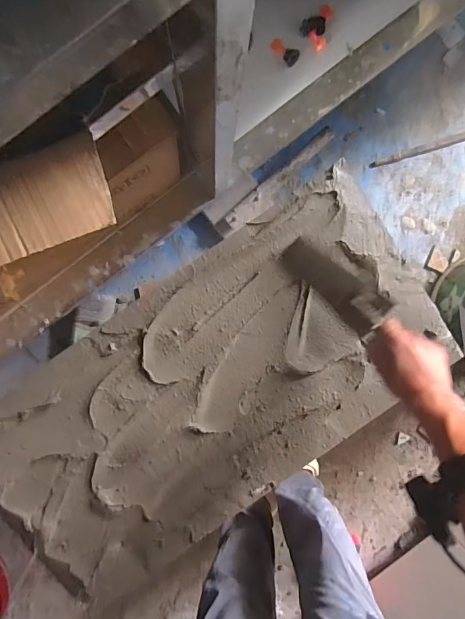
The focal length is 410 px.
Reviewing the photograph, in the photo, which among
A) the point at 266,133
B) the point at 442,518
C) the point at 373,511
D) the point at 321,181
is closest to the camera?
the point at 442,518

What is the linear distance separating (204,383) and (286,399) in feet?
0.466

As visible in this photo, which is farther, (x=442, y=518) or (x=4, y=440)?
(x=4, y=440)

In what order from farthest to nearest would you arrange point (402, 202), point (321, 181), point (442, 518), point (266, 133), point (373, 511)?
point (373, 511), point (402, 202), point (266, 133), point (321, 181), point (442, 518)

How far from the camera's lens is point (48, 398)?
670 millimetres

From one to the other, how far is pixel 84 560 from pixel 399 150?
1.123 metres

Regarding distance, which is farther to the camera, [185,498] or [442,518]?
[185,498]

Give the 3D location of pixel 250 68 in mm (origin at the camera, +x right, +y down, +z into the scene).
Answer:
(37, -455, 791)

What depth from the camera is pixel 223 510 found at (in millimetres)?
704

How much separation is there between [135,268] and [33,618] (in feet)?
3.407

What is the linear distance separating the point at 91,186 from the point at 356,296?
1.402 feet

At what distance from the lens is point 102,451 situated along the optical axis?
26.89 inches

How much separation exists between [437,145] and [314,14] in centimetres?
47.2

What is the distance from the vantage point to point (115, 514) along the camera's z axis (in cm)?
68.9

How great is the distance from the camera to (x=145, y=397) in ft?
2.229

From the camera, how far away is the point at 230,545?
84.8cm

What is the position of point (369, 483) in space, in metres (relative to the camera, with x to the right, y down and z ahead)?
(0.403, 0.513, 1.152)

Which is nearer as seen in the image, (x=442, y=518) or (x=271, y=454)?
(x=442, y=518)

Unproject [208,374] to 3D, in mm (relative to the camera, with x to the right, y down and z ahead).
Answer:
(-38, 110, 674)

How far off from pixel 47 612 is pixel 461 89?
1797 millimetres

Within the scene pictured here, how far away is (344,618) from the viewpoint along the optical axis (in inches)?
20.04

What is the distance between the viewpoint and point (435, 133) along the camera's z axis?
1.023 m

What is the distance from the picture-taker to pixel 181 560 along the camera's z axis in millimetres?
1157
